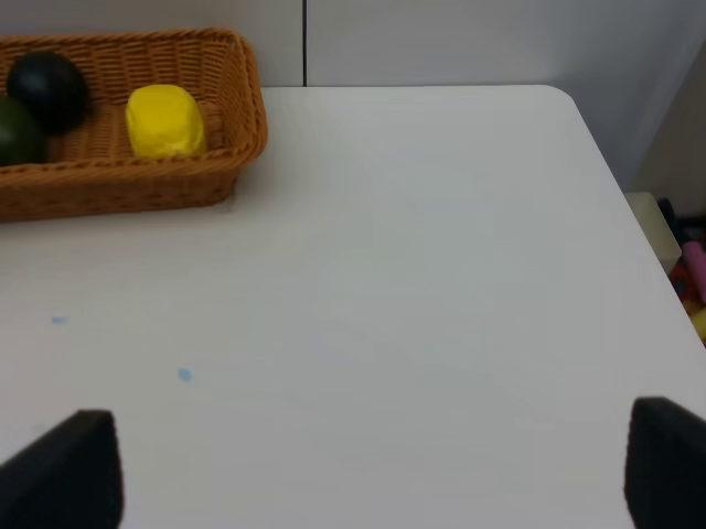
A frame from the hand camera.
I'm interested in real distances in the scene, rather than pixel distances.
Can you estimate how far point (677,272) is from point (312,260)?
0.532 m
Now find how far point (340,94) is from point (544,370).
My estimate is 0.361 m.
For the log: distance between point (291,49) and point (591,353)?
About 0.396 m.
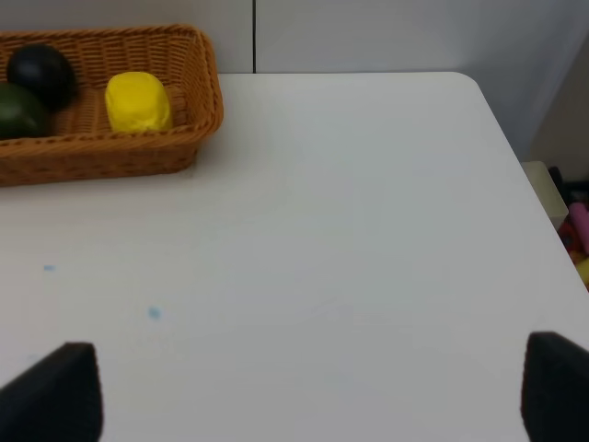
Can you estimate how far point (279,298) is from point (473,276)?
0.170 m
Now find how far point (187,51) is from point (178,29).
My estimate is 0.024 m.
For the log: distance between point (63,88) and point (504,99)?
About 0.549 m.
